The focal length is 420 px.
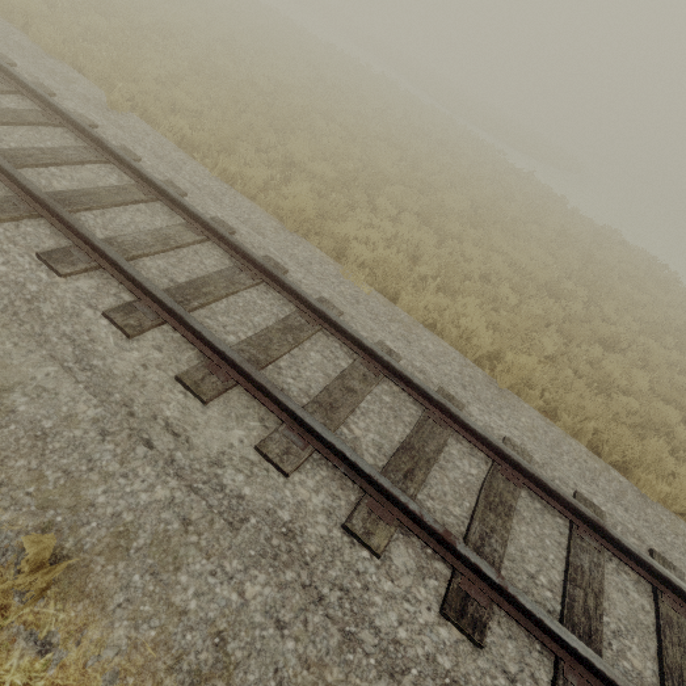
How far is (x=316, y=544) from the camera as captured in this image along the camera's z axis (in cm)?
325

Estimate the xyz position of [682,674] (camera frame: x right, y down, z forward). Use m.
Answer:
(3.03, 2.97, 3.67)

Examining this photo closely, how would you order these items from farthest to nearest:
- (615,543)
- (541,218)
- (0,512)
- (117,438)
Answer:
(541,218) > (615,543) > (117,438) > (0,512)

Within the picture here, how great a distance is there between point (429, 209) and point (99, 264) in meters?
9.58

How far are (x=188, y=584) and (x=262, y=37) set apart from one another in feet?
79.5

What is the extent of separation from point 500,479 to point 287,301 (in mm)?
3287

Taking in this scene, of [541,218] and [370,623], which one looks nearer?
[370,623]

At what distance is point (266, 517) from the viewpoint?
328 cm

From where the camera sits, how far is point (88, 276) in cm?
432

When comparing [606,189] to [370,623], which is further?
[606,189]

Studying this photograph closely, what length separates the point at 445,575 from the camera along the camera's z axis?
350 centimetres

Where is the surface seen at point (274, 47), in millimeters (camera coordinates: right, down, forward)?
(-3180, -13679, 20020)

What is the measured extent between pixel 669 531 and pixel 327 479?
4907 mm

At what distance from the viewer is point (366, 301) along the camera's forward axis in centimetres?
654

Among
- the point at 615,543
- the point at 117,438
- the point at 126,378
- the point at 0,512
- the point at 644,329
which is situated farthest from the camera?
the point at 644,329

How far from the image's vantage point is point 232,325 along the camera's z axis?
4.67m

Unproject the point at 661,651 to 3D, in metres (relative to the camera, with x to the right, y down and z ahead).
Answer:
(2.92, 2.83, 3.77)

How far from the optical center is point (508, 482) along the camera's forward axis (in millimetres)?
4562

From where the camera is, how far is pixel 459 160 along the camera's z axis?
17583 millimetres

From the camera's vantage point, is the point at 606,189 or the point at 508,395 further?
the point at 606,189

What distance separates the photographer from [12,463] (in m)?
2.93
